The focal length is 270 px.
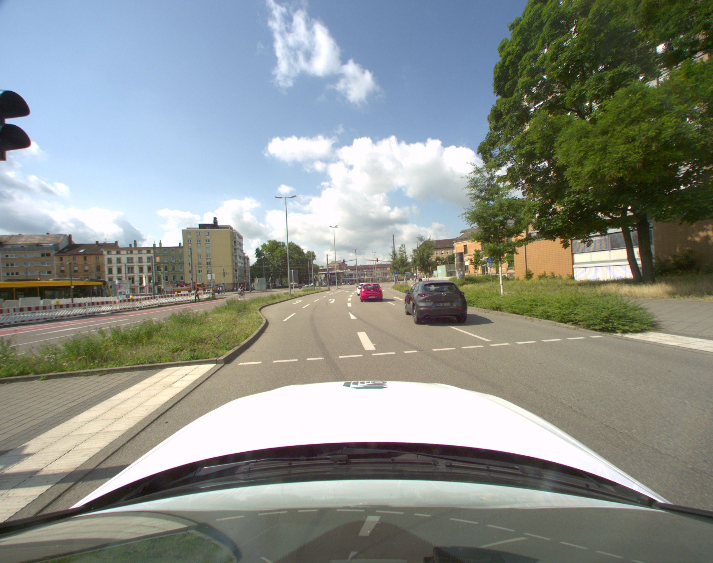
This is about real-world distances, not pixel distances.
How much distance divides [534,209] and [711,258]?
1536 cm

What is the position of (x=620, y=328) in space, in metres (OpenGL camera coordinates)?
(6.57, -1.23, -6.76)

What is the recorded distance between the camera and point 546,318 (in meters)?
8.78

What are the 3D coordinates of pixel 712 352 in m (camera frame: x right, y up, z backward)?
(6.46, -1.31, -4.90)

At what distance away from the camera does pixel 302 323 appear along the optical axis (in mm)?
10272

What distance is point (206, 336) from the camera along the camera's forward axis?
25.2ft

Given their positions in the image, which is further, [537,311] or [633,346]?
[537,311]

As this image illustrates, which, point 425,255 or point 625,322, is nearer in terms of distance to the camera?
point 625,322

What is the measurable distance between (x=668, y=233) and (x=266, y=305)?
3098cm

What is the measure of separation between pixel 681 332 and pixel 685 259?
21.2 m

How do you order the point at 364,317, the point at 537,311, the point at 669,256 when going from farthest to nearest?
1. the point at 669,256
2. the point at 364,317
3. the point at 537,311

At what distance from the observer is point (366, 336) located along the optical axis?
7659 mm

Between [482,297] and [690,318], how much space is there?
667cm

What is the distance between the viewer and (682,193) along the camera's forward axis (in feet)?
30.7

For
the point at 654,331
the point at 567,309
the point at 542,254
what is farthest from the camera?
the point at 542,254

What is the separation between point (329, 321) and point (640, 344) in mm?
8921

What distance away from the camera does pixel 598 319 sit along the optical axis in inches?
274

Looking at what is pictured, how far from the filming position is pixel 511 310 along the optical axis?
10.5 meters

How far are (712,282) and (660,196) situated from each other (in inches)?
255

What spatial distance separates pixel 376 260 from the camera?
181ft

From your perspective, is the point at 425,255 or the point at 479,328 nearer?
the point at 479,328

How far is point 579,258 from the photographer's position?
26375mm

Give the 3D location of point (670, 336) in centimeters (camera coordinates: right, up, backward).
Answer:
(697, -125, -602)
